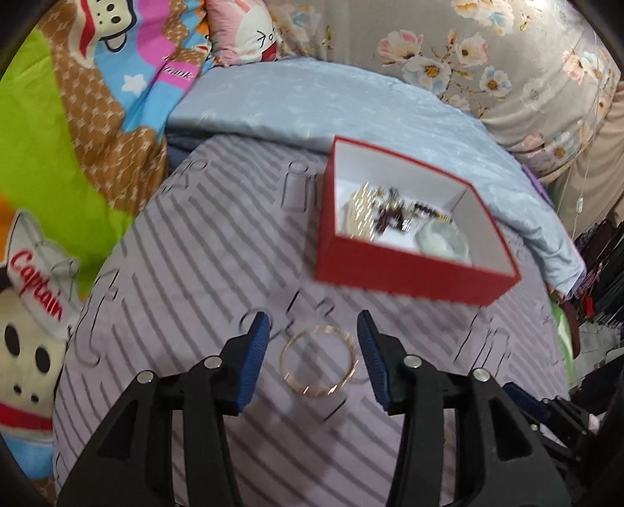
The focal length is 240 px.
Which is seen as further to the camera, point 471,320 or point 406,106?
point 406,106

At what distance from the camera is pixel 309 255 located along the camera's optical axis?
0.232 m

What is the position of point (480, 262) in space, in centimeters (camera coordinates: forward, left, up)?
(26.7, -22.9, -1.2)

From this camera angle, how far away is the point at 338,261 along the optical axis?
0.186m

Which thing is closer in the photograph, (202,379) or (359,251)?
(202,379)

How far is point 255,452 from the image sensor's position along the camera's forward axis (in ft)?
0.391

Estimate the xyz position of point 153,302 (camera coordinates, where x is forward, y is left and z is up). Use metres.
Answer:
(0.164, 0.131, -0.040)

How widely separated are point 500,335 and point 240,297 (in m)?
0.299

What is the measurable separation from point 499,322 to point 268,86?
2.079ft

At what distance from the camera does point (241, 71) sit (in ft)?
1.766

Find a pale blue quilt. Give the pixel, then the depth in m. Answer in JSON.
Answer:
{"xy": [351, 105], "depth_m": 0.475}

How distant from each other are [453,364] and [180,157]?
505mm

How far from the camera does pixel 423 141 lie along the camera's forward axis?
43.7 cm

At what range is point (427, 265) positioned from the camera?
0.180 m

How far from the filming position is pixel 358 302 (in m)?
0.211

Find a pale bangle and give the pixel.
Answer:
(440,240)

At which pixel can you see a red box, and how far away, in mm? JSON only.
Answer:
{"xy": [410, 275], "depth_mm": 193}

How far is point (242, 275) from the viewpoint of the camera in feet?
0.656

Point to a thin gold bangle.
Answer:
[319,359]

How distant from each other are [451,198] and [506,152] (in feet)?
3.183

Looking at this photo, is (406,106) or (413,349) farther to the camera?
(406,106)

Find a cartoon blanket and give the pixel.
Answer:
(58, 136)
